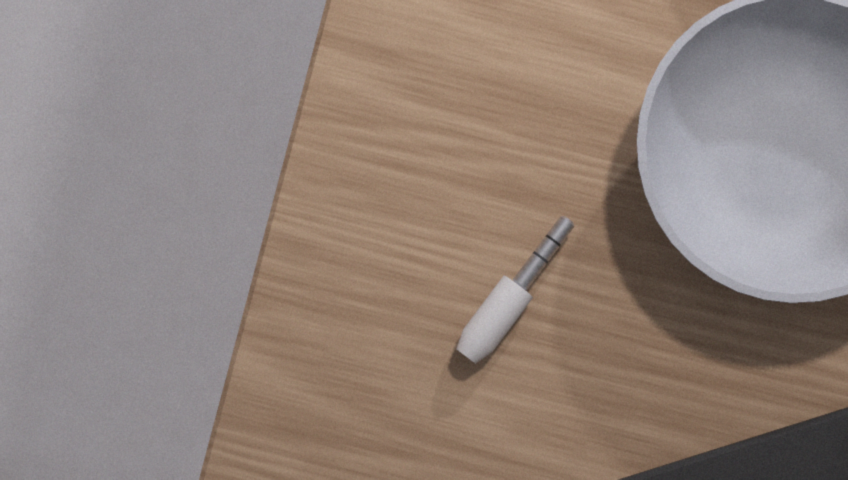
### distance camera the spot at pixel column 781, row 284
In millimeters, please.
Judging by eye, the spot at pixel column 781, row 284 is 748 mm from the camera.

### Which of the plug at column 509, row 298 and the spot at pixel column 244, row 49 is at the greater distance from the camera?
Depth comparison of the plug at column 509, row 298 and the spot at pixel column 244, row 49: the farther is the spot at pixel column 244, row 49.

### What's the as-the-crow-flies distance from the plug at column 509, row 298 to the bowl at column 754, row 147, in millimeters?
A string stretched from the plug at column 509, row 298 to the bowl at column 754, row 147 would measure 105 mm.

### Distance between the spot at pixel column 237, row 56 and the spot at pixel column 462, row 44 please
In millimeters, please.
As the crow flies, the spot at pixel column 237, row 56 to the spot at pixel column 462, row 44 is 808 mm.

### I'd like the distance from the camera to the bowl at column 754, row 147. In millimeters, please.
The distance from the camera to the bowl at column 754, row 147 is 770 mm.

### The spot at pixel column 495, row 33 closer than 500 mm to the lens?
No

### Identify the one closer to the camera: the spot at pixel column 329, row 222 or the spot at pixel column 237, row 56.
Of the spot at pixel column 329, row 222 and the spot at pixel column 237, row 56, the one in front from the camera's view is the spot at pixel column 329, row 222.

